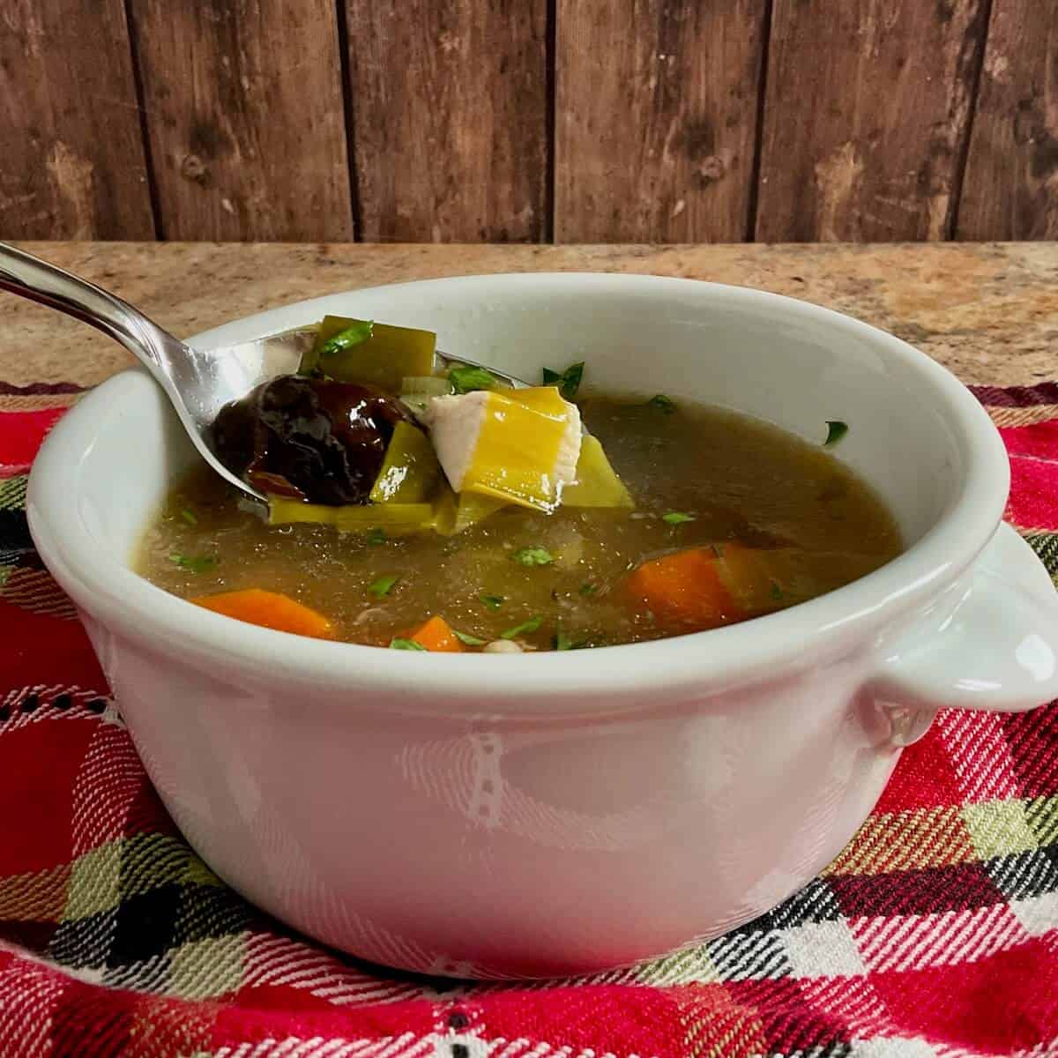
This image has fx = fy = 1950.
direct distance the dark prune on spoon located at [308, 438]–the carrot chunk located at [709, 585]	7 centimetres
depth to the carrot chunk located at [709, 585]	28 centimetres
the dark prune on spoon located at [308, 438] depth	30 centimetres
